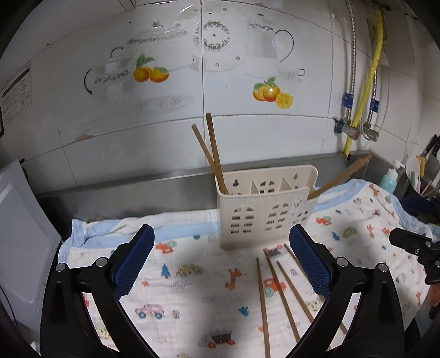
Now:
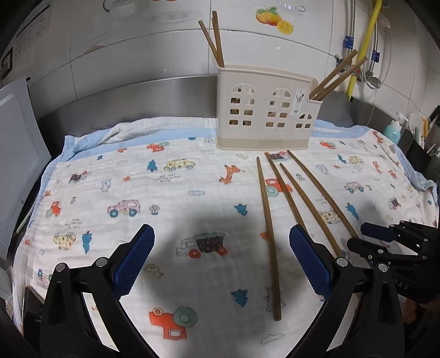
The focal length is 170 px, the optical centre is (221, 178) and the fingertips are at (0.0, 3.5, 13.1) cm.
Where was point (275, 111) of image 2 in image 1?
[273, 219]
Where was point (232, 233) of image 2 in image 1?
[237, 330]
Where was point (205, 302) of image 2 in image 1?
out of view
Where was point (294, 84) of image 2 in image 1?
[292, 195]
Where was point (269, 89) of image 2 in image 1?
[267, 206]
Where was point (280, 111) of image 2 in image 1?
[278, 218]
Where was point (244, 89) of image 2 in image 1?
[244, 209]
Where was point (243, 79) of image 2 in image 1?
[243, 203]
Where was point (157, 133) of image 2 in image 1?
[163, 229]
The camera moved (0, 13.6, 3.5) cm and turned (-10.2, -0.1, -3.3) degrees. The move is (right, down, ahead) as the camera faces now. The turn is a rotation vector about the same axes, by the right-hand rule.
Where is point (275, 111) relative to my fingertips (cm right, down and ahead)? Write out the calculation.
In image 1: (273, 219)
Lens distortion: too large to triangulate
Depth by eye ≈ 25.3 cm
Right of the camera ≈ 8.8 cm
Down from the camera ≈ -10.9 cm
From the fingertips = (right, down, depth) - fingertips = (8.8, -10.9, 25.3) - (0.0, 3.5, 13.1) = (8.8, -14.4, 12.2) cm
Between the fingers? no
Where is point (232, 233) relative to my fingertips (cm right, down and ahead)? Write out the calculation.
In image 1: (237, 330)
Lens distortion: too large to triangulate
Depth by eye ≈ 18.3 cm
Right of the camera ≈ 1.2 cm
Down from the camera ≈ 6.2 cm
From the fingertips = (right, down, depth) - fingertips = (1.2, 6.2, 18.3) - (0.0, 3.5, 13.1) = (1.2, 2.7, 5.2) cm
Between the fingers? no
